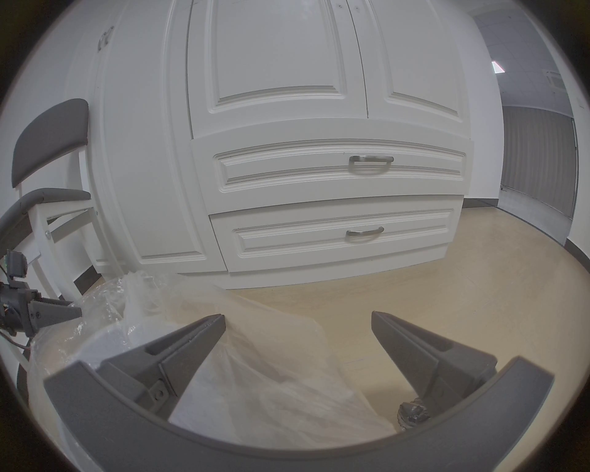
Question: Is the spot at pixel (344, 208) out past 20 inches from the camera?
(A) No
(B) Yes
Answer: A

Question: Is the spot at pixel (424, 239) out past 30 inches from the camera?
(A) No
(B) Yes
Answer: A

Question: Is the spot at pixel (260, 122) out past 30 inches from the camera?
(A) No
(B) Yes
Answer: A

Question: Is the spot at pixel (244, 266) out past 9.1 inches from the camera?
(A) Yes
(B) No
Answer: A

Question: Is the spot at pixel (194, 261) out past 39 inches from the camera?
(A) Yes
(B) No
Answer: B

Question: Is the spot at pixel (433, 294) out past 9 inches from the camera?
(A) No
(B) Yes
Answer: B

